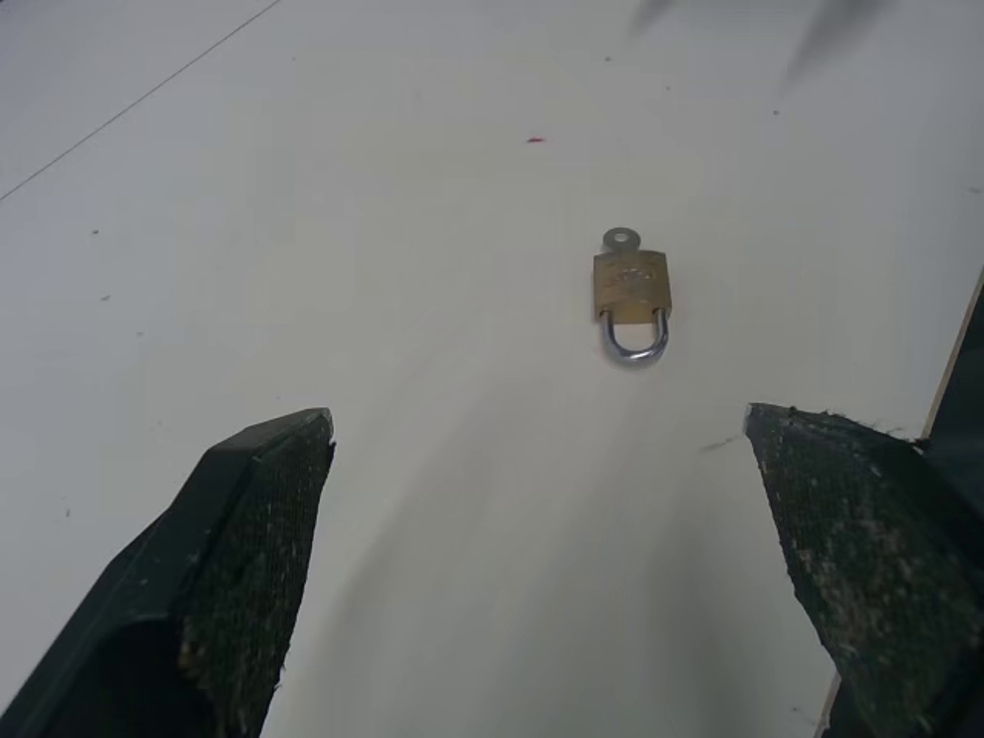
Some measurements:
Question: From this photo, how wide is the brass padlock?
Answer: About 2.3 centimetres.

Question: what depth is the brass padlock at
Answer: About 18.9 centimetres.

